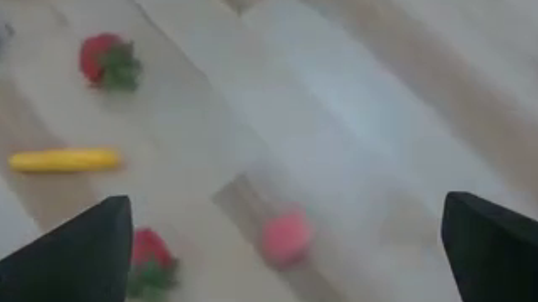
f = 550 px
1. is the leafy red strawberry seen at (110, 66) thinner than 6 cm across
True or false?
true
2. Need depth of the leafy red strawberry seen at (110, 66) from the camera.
The camera is 0.323 m from the leafy red strawberry seen at (110, 66).
